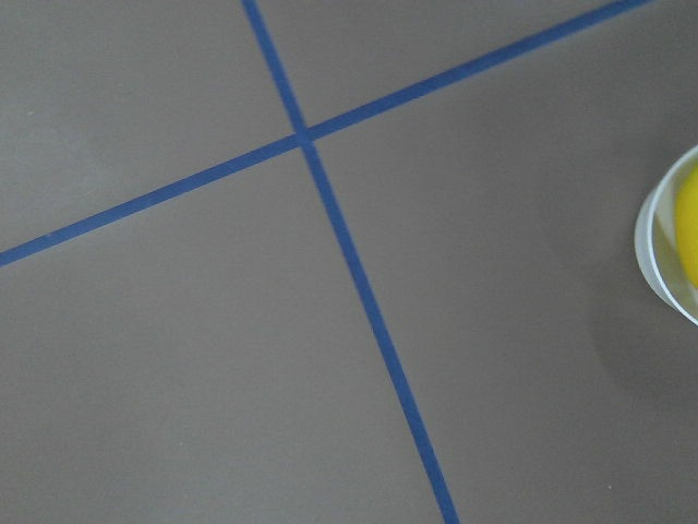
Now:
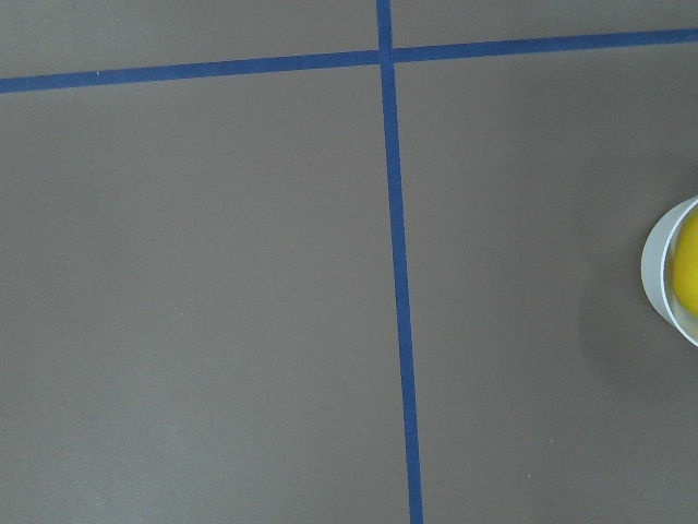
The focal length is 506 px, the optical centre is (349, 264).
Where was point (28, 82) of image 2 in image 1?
out of view
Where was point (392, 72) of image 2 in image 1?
[313, 150]
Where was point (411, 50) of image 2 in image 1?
[327, 124]
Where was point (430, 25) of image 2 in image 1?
[337, 95]
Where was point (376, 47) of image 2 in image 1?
[292, 132]
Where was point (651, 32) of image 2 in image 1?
[562, 27]
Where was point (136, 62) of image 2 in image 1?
[79, 216]
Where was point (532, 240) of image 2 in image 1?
[510, 272]
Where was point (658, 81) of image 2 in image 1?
[587, 71]
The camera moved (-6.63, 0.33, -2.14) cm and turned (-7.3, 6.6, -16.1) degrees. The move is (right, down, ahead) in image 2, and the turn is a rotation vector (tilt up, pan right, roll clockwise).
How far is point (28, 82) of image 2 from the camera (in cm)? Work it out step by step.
Match in image 1: out of view, so can't triangulate
Estimated depth ≈ 36.6 cm
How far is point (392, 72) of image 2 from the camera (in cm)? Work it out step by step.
Match in image 1: (313, 150)
Lens distortion: small
Corrected for the turn = (313, 150) rotated by (7.3, -6.6, 16.1) degrees = (296, 65)
Parallax in x = 296 - 392 = -96 px
Pixels from centre = 296 - 349 = -53 px
Depth = (focal length · move right - pixels from centre · move ahead) / parallax = (506 · (-6.63) - (-53) · (-2.14)) / (-96) = (-3354.78 - 113.42) / (-96) = -3468.2 / (-96) = 36.1 cm
